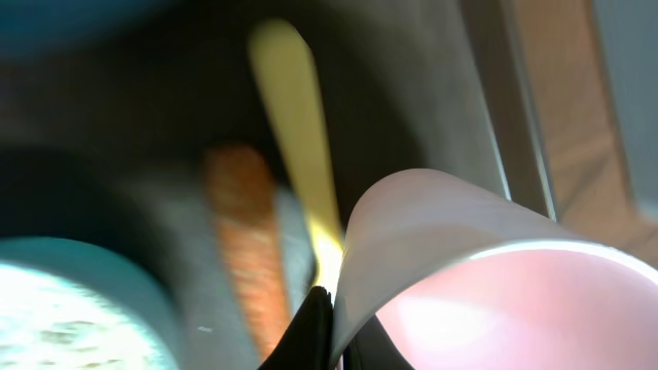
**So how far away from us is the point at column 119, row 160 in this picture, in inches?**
5.4

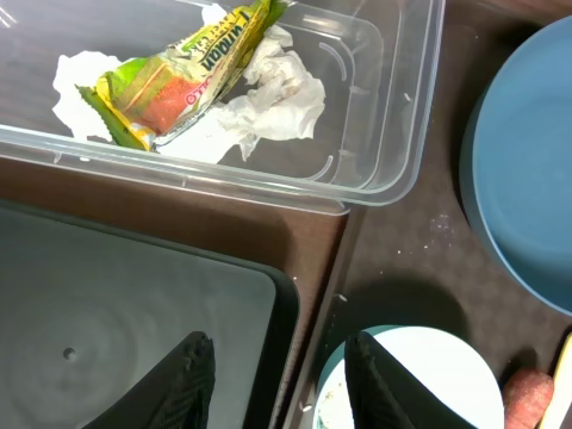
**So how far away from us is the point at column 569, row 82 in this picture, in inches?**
11.6

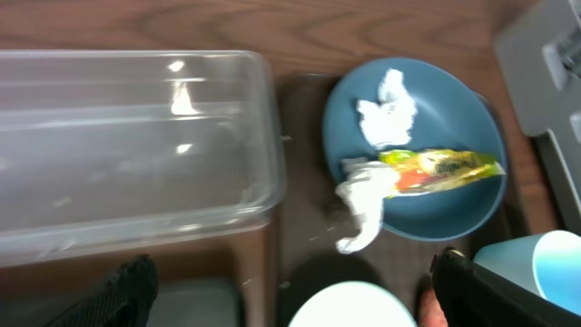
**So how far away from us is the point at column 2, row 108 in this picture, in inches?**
10.8

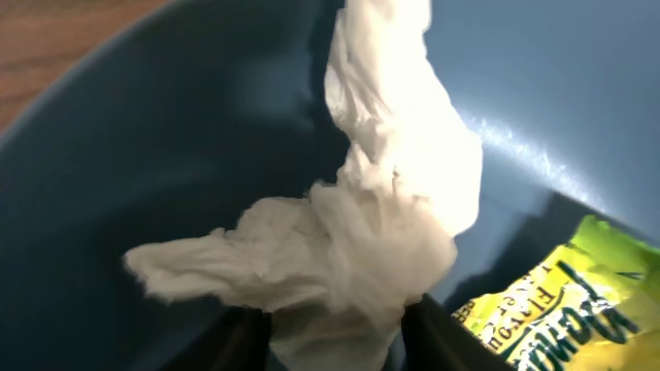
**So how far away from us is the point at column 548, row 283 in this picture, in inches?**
3.9

